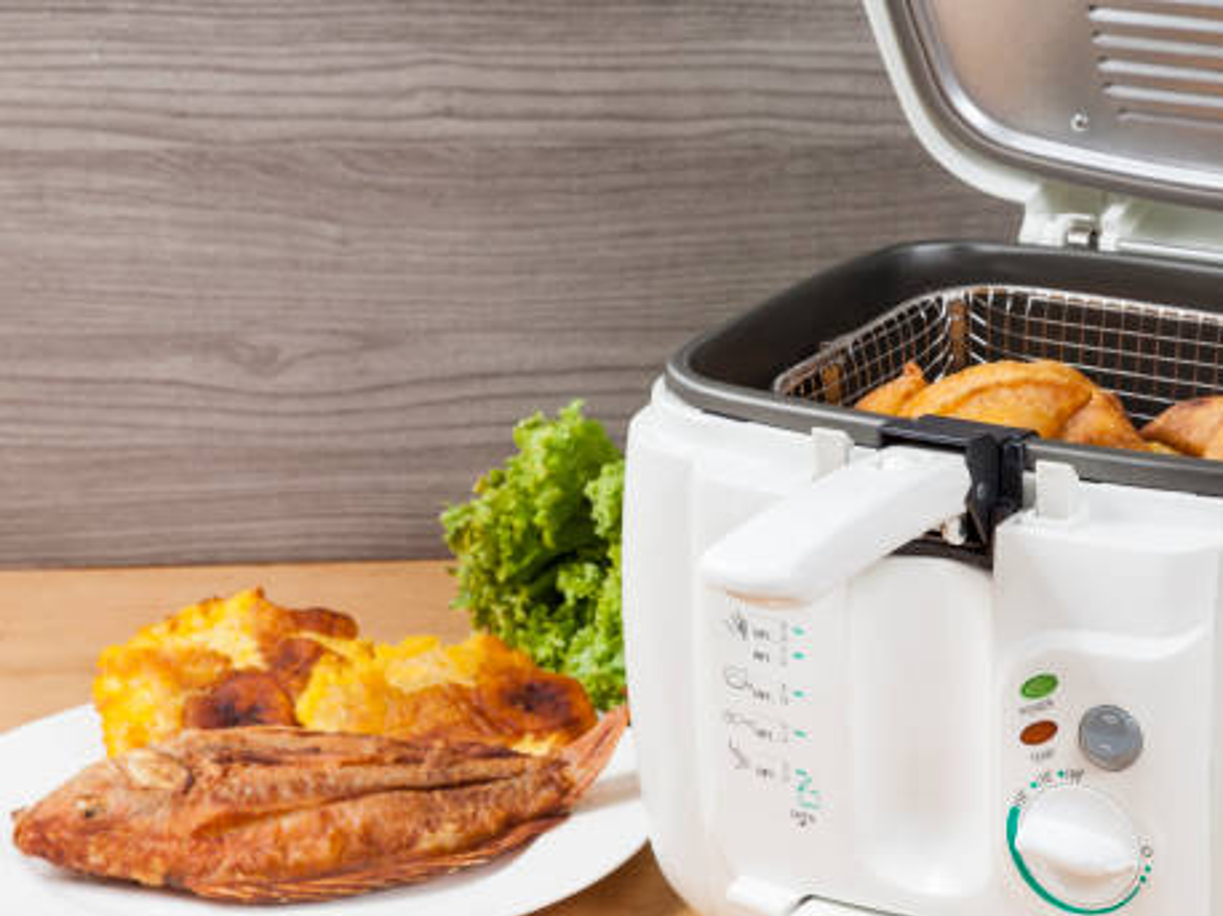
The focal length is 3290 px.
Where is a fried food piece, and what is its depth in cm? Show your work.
Position in the image: (303, 810)
Opposite edges: (14, 831), (586, 789)
Size in the image = √((586 - 14)² + (831 - 789)²) = 574 px
Actual size ≈ 20.0 cm
Depth = focal length × actual size / size in the image = 3290 × 20.0 / 574 = 114.6 cm
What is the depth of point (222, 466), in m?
1.500
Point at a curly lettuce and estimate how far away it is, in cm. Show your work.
Position in the image: (548, 551)
Opposite edges: (535, 415), (599, 706)
Size in the image = √((599 - 535)² + (706 - 415)²) = 298 px
Actual size ≈ 12.2 cm
Depth = focal length × actual size / size in the image = 3290 × 12.2 / 298 = 134.7 cm
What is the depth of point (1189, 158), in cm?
121.2
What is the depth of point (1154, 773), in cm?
100.5
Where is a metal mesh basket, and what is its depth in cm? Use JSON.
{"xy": [1146, 361], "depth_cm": 120.3}
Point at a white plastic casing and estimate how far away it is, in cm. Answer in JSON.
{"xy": [1146, 610], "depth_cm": 98.7}
